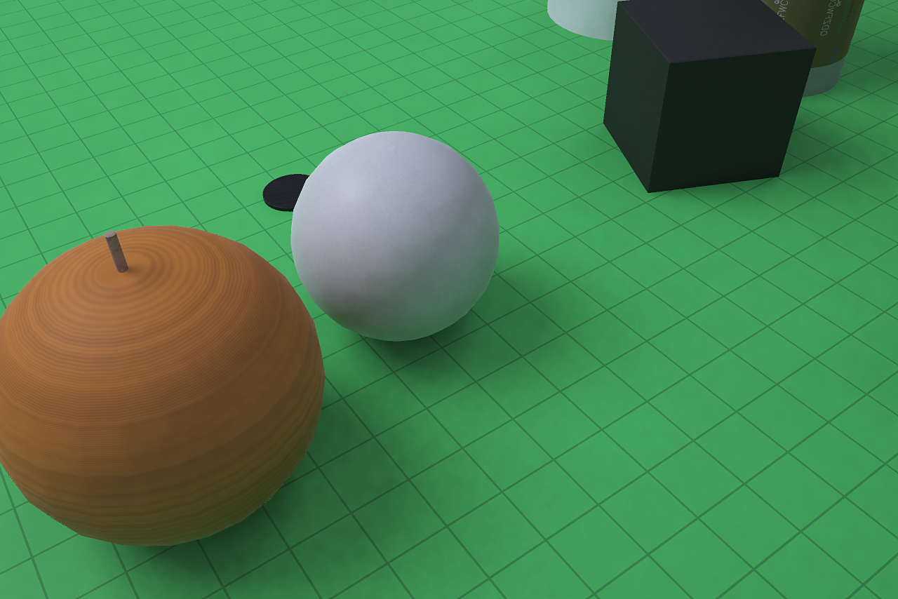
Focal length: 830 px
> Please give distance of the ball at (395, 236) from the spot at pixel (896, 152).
~9.8 inches
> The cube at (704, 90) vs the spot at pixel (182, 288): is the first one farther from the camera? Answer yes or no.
yes
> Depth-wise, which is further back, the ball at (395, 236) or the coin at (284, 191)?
the coin
